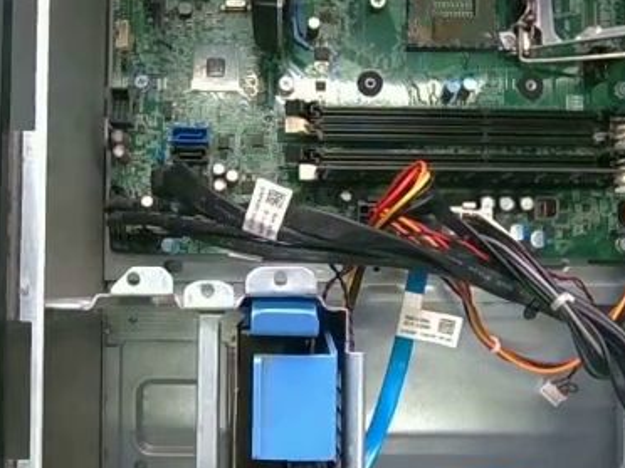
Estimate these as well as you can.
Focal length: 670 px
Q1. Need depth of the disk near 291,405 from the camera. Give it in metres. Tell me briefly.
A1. Looking through the camera, the disk near 291,405 is about 0.163 m away.

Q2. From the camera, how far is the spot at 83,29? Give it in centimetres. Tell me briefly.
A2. From where the picture was taken, the spot at 83,29 is about 26.3 cm away.

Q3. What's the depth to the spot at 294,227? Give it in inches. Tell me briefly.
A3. The spot at 294,227 sits 9.3 in from the camera.

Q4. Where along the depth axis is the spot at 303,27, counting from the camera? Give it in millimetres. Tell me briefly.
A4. From where the picture was taken, the spot at 303,27 is about 316 mm away.

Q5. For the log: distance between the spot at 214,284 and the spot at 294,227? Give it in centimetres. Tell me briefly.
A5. The distance separating the spot at 214,284 and the spot at 294,227 is roughly 7.6 cm.

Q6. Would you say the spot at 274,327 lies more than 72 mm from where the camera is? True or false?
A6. True.

